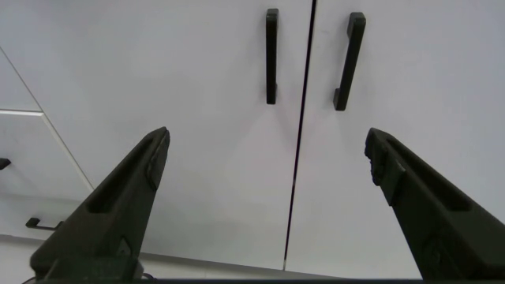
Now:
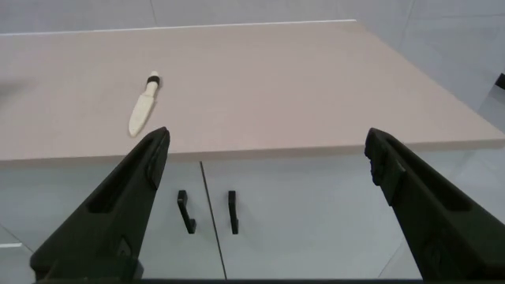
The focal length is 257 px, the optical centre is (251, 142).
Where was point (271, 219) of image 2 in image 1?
[391, 105]
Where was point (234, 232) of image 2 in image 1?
[337, 111]
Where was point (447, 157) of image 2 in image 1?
out of view
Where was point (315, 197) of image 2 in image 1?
[488, 53]
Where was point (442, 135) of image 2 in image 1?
out of view
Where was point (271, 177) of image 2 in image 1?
out of view
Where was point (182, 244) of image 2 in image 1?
[242, 150]
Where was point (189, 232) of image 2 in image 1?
[267, 103]
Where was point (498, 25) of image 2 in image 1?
out of view
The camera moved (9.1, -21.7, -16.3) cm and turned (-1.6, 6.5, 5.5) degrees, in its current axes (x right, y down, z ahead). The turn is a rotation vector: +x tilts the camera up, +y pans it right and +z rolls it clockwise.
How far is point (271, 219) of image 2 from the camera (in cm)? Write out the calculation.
In image 1: (391, 105)
Lens distortion: small
With the camera's turn undone = (391, 105) rotated by (1.6, -6.5, -5.5) degrees = (352, 88)
Disparity in y = 88 - 219 = -131 px
Pixels from centre = 88 - 142 = -54 px
Depth = (focal length * move down - pixels from centre * move ahead) / disparity = (257 * (-21.7) - (-54) * (-16.3)) / (-131) = (-5576.9 - 880.2) / (-131) = -6457.1 / (-131) = 49.3 cm
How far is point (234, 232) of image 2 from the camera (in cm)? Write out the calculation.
In image 1: (337, 111)
Lens distortion: small
With the camera's turn undone = (337, 111) rotated by (1.6, -6.5, -5.5) degrees = (302, 98)
Disparity in y = 98 - 232 = -134 px
Pixels from centre = 98 - 142 = -44 px
Depth = (focal length * move down - pixels from centre * move ahead) / disparity = (257 * (-21.7) - (-44) * (-16.3)) / (-134) = (-5576.9 - 717.2) / (-134) = -6294.1 / (-134) = 47.0 cm
